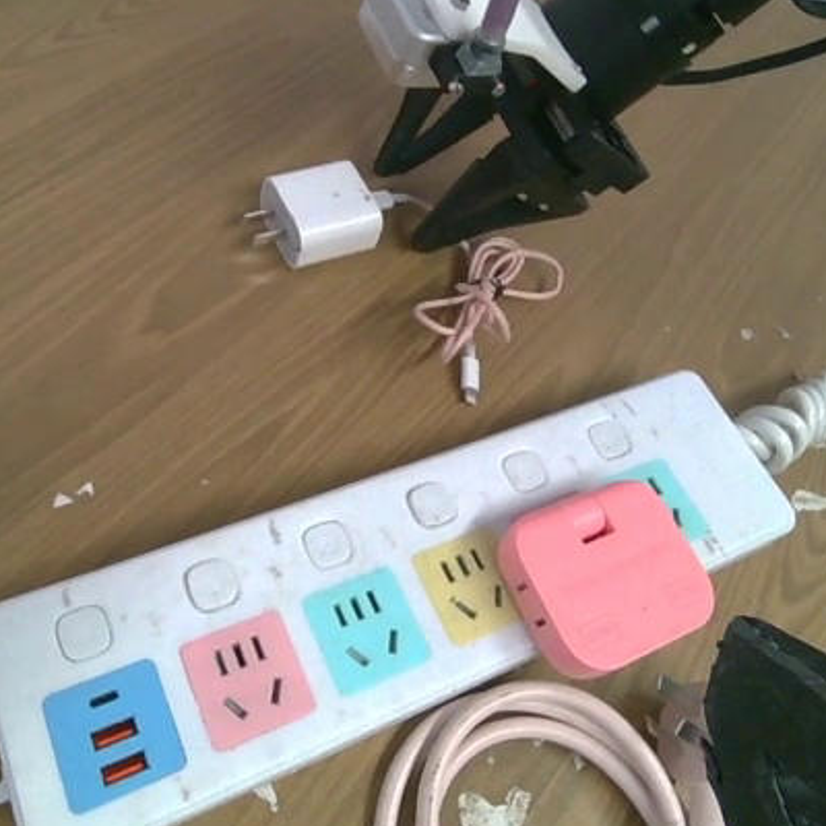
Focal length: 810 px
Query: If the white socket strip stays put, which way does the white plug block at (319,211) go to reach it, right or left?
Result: left
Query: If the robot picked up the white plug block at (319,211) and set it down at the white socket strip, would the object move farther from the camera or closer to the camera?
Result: closer
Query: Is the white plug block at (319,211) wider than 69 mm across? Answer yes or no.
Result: no
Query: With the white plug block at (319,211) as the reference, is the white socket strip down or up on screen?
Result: down
